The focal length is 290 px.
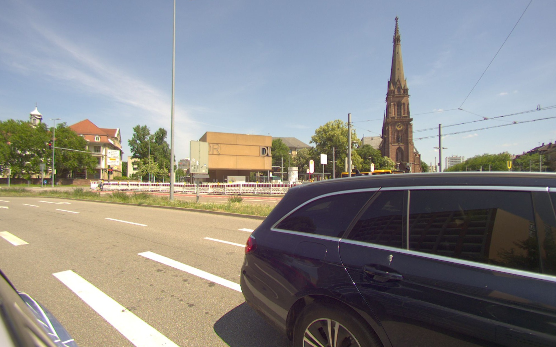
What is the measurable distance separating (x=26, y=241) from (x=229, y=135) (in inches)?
1270

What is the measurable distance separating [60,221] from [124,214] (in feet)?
7.08

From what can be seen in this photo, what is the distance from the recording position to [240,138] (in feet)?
128

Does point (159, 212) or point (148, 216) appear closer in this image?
point (148, 216)

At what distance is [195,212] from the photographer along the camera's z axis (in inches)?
486

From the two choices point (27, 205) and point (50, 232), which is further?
point (27, 205)

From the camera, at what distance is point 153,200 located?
18.3 metres

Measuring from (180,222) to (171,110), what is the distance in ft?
28.2

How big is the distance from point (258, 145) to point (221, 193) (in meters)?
11.6

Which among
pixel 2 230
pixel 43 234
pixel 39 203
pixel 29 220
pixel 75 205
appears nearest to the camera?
pixel 43 234

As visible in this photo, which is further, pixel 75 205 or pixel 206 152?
pixel 75 205

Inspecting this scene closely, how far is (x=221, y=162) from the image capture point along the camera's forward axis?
3807 centimetres

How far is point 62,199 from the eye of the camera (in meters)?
22.0

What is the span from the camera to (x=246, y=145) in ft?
129

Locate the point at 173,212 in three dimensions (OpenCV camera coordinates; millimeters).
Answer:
(-4492, 1720, 12931)

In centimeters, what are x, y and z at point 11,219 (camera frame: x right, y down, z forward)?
(-1004, 176, 1107)

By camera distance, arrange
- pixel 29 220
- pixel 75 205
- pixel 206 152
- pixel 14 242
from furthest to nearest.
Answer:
pixel 75 205
pixel 206 152
pixel 29 220
pixel 14 242

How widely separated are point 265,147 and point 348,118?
56.2 ft

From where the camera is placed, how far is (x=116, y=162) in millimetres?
45038

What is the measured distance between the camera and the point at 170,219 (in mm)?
10514

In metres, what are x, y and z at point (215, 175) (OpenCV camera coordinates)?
(-8.30, 0.46, 41.27)

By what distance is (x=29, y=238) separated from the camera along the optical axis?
7.41 metres

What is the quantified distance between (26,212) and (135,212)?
17.2 feet
